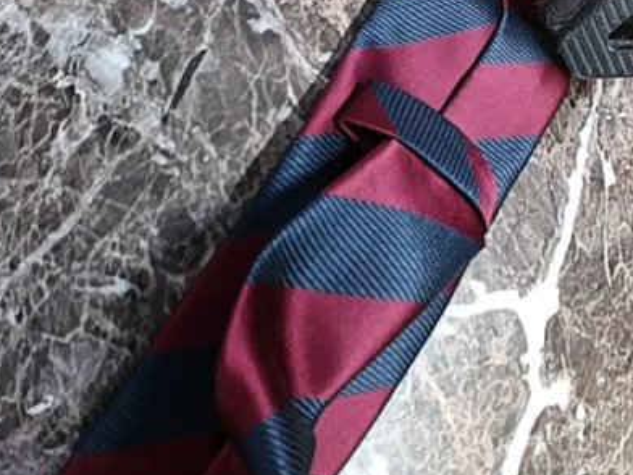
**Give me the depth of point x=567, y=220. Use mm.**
about 160 millimeters

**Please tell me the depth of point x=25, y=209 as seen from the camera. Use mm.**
about 108 millimeters

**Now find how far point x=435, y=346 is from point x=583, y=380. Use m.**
about 0.058 meters

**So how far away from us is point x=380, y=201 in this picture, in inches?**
about 4.8 inches

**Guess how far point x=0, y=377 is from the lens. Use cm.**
about 10.2 centimeters

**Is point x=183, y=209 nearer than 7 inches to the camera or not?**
yes

